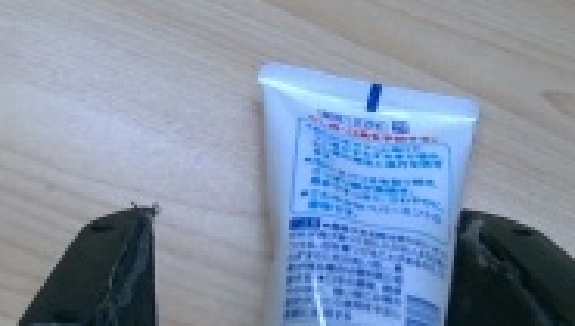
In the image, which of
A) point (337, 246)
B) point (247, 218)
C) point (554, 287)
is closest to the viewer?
point (554, 287)

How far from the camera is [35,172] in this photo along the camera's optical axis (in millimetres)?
186

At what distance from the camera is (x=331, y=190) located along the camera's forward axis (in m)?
0.164

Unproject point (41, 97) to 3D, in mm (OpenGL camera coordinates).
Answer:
(-71, 19, -195)

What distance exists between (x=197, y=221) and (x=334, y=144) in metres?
0.044

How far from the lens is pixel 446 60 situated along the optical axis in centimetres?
20.9

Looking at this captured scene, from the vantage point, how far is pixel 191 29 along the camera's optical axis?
0.678 feet

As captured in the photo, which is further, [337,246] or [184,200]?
[184,200]

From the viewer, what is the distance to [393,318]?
14.8 cm

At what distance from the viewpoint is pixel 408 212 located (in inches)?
6.47

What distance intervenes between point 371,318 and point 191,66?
9.6 centimetres

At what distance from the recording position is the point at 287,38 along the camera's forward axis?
0.208m

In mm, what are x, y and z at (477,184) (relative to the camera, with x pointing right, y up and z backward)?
(53, -7, -195)

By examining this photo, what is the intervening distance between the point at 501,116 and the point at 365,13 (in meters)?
0.051

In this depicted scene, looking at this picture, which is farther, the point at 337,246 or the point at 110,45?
the point at 110,45

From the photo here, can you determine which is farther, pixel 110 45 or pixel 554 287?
pixel 110 45

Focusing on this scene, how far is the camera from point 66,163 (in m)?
0.188

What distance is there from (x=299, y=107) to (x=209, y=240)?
0.142 feet

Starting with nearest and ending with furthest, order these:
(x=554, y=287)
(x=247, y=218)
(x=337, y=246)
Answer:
(x=554, y=287) → (x=337, y=246) → (x=247, y=218)

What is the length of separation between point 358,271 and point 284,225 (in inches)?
0.85

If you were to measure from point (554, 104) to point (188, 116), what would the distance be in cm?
10.7

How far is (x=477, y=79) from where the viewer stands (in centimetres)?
20.7

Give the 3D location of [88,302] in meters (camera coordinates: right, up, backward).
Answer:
(-0.023, -0.016, -0.075)
